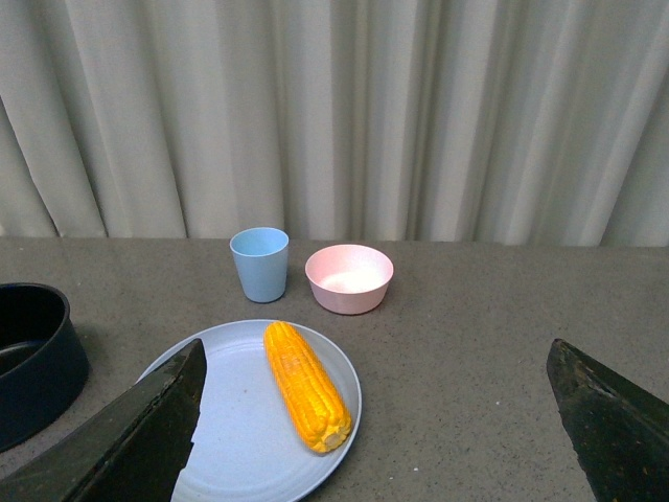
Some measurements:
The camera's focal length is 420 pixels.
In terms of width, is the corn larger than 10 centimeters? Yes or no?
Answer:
No.
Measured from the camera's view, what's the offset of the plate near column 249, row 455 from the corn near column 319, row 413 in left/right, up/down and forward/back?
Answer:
Left 6.4 centimeters, then down 4.4 centimeters, then forward 1.6 centimeters.
